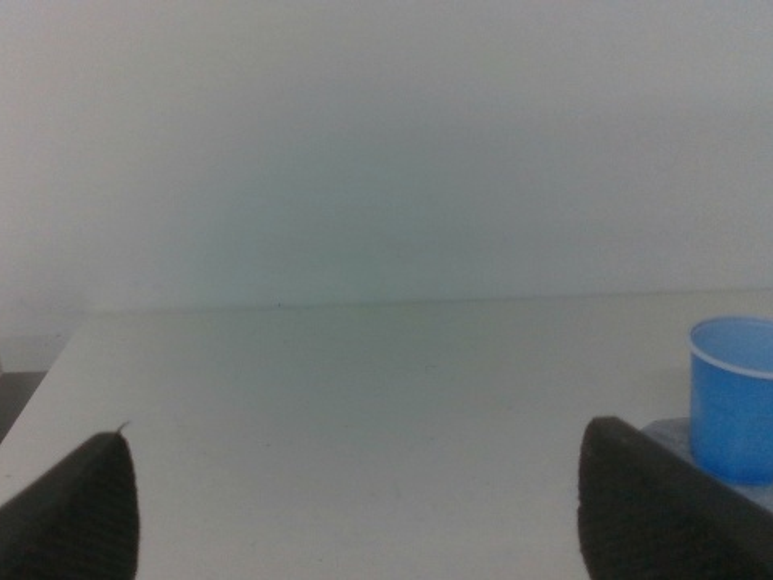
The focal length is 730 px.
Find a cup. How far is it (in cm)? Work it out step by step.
Pixel: (754, 397)
Edges: (761, 319), (761, 485)
Span in pixels = 485 - 319 = 166 px
Actual span ≈ 9.3 cm
Depth = focal length * actual span / span in pixels = 730 * 9.3 / 166 = 40.9 cm
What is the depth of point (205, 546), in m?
0.386
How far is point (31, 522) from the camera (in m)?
0.087
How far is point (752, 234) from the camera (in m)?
0.655
